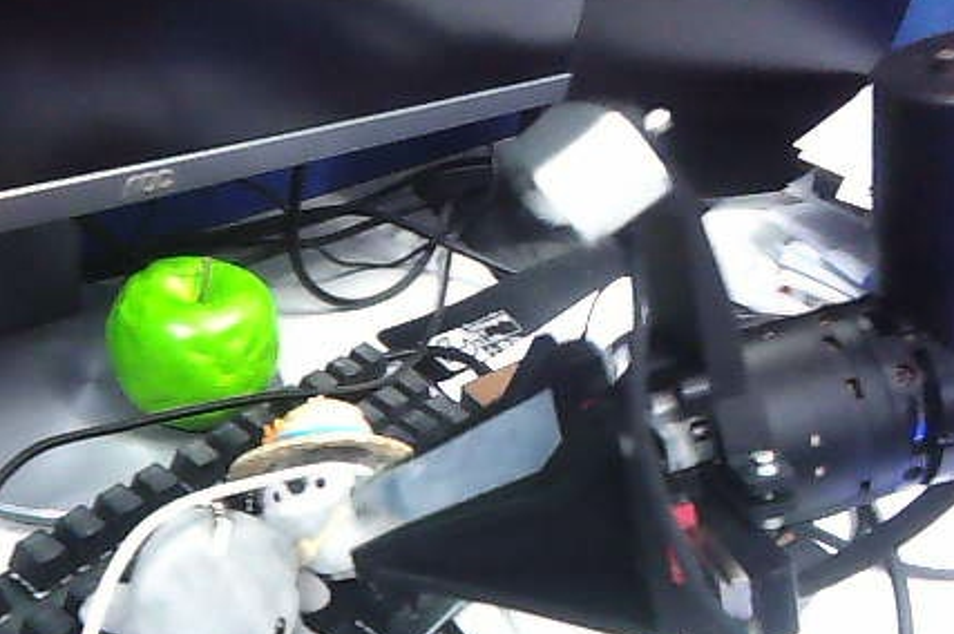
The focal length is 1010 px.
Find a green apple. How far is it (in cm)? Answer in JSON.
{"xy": [195, 335], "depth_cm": 45.8}
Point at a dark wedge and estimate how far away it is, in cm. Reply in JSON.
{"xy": [374, 541], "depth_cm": 28.4}
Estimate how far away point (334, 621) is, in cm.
38.9
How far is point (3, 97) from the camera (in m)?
0.361
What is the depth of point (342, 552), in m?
0.378
